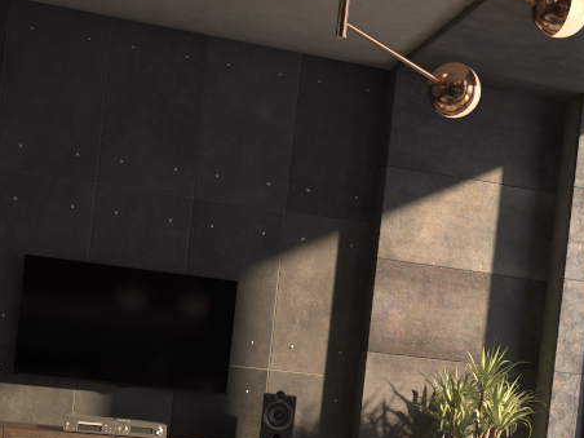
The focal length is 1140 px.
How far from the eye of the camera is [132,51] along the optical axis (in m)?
7.38

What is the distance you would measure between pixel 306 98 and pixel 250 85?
0.37 meters

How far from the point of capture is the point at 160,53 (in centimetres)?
741

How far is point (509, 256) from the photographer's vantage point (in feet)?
24.7

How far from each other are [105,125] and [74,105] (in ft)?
0.69

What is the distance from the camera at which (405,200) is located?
7.42 metres

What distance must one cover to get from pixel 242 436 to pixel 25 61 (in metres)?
2.60

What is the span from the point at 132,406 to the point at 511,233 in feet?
8.84

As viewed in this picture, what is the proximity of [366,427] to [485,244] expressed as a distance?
56.6 inches

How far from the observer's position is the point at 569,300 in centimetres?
722

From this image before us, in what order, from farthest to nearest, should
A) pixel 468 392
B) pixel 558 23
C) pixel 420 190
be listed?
pixel 420 190, pixel 468 392, pixel 558 23

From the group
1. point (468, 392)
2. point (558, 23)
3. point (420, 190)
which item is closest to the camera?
point (558, 23)

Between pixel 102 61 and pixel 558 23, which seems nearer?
pixel 558 23

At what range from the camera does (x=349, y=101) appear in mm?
7613

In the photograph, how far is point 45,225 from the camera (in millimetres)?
7167

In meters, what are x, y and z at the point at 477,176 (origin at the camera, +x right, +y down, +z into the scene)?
(1.22, -0.28, 7.53)

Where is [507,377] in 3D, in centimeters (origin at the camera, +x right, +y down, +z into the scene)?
(132, 96, 689)

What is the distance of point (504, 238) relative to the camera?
7.53m

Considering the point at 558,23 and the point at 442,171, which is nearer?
the point at 558,23

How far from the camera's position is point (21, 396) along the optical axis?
703 cm

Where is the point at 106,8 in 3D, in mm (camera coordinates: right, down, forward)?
(-1077, -1222, 7225)

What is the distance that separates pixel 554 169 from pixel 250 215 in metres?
2.06
